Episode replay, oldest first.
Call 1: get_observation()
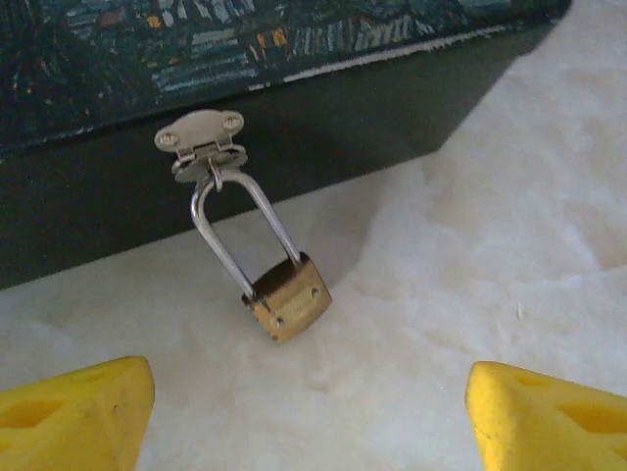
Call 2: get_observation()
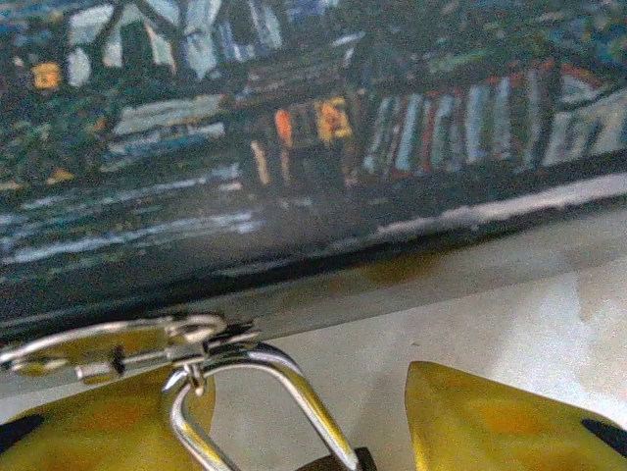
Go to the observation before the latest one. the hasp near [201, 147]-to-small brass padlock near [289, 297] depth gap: 4.0 centimetres.
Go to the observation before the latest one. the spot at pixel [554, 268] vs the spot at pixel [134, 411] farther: The spot at pixel [554, 268].
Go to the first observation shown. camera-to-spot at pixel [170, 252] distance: 16.6 centimetres.
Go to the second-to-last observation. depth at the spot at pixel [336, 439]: 15.2 centimetres.
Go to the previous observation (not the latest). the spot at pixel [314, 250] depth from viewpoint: 17.3 centimetres.
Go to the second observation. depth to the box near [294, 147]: 3.6 centimetres.
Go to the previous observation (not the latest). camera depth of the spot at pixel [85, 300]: 15.6 centimetres.
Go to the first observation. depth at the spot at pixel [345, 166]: 16.5 centimetres.
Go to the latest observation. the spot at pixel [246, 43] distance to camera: 4.0 centimetres.
